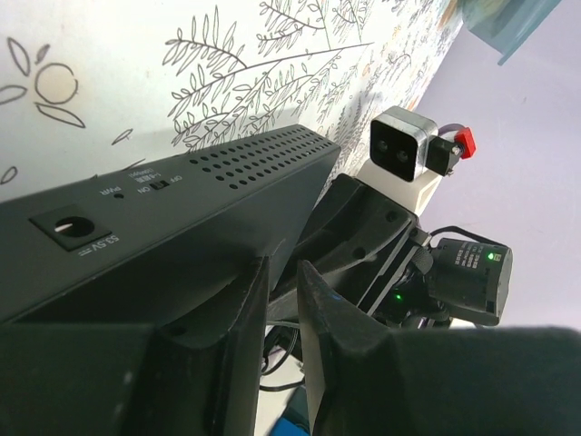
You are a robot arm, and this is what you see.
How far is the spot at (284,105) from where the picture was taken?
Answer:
5.9in
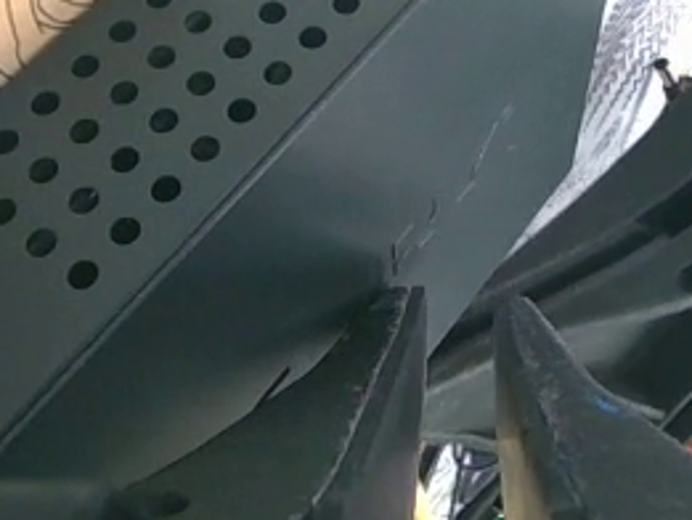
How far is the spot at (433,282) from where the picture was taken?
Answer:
6.5in
